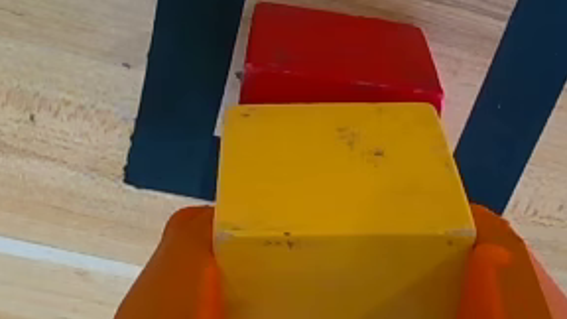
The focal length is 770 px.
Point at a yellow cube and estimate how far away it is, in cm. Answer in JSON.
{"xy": [345, 223], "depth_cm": 12.0}
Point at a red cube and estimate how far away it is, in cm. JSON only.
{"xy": [310, 56], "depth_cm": 15.8}
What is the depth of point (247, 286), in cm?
12.5
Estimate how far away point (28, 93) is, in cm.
19.4
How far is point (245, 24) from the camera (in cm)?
18.5
